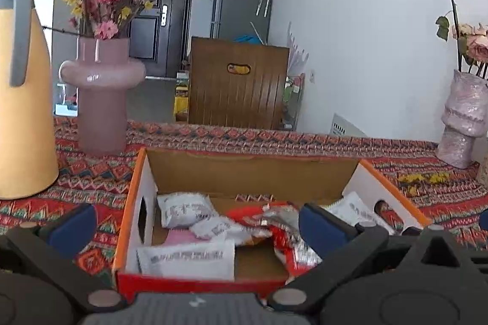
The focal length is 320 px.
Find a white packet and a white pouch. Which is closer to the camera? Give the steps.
White packet: at (181, 209), depth ≈ 36.0 cm
White pouch: at (217, 227), depth ≈ 32.5 cm
Comparison: 32.5 < 36.0
Answer: white pouch
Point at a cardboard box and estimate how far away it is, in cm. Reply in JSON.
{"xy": [226, 177], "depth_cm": 43.0}
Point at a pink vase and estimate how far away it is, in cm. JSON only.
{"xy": [104, 71], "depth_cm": 47.7}
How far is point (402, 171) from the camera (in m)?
0.561
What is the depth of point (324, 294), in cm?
6.0
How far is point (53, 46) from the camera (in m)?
2.557
